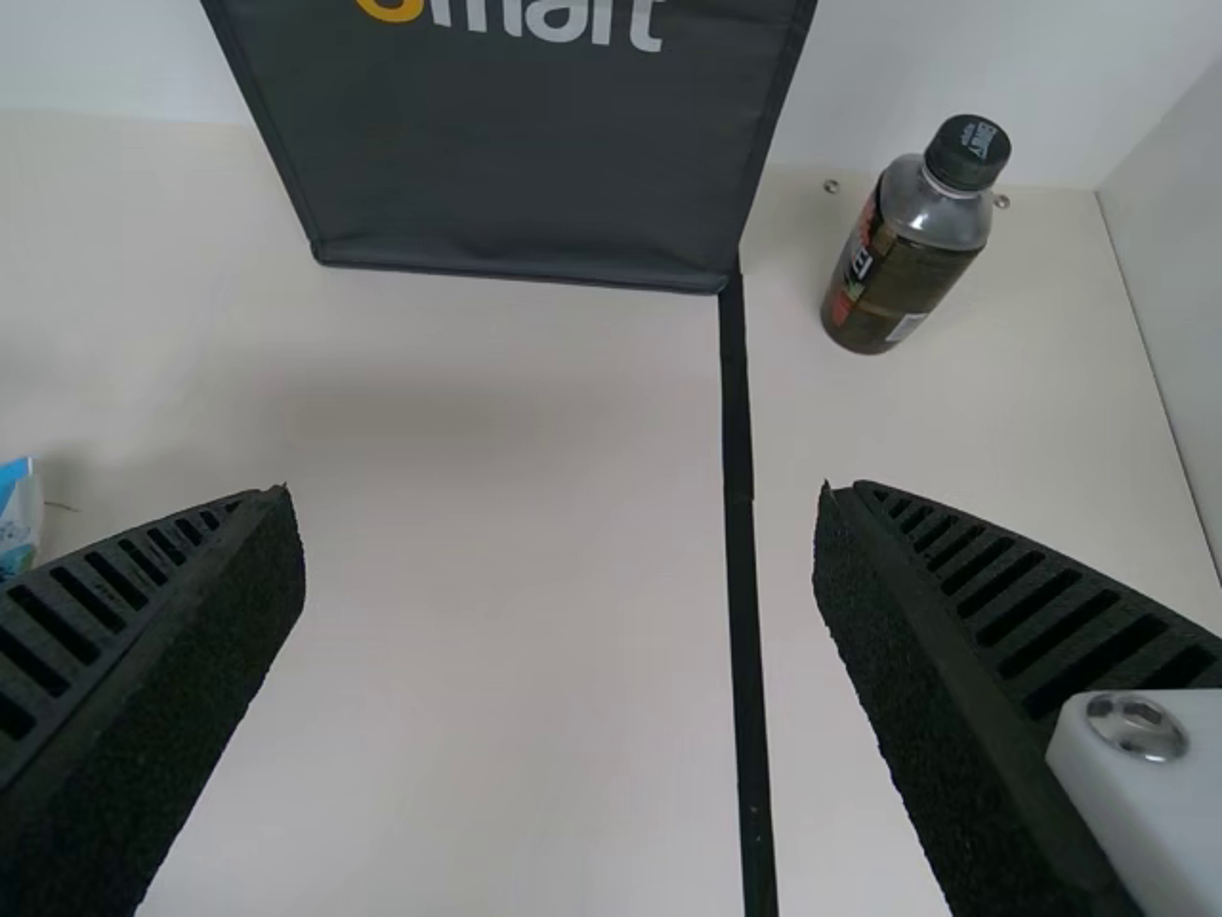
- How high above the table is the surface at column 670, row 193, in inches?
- approximately 3.4 in
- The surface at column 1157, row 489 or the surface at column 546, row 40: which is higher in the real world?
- the surface at column 546, row 40
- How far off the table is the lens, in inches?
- approximately 17.0 in
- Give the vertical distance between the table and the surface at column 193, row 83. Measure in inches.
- approximately 1.3 in
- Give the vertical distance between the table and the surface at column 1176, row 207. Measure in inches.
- approximately 2.4 in
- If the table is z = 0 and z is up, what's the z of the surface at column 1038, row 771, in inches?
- approximately 14.4 in
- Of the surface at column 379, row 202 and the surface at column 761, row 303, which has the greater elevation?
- the surface at column 379, row 202
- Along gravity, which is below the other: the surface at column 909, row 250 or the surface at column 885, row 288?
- the surface at column 885, row 288
